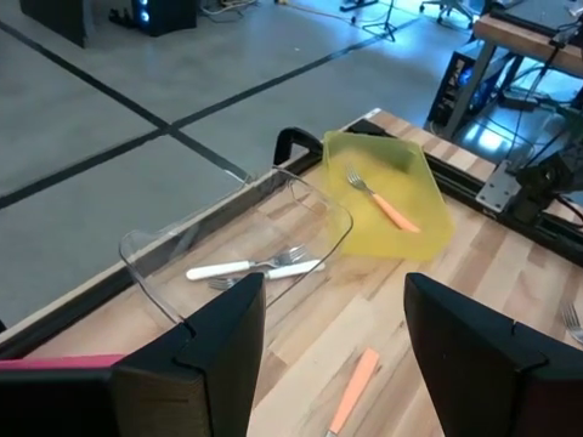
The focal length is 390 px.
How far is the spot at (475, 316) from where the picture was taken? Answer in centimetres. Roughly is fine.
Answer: 8 centimeters.
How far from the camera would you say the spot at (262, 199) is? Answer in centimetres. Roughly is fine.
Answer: 67 centimeters.
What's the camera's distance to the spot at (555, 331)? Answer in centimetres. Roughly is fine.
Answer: 55 centimeters.
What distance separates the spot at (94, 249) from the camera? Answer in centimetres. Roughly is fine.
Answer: 158 centimeters.
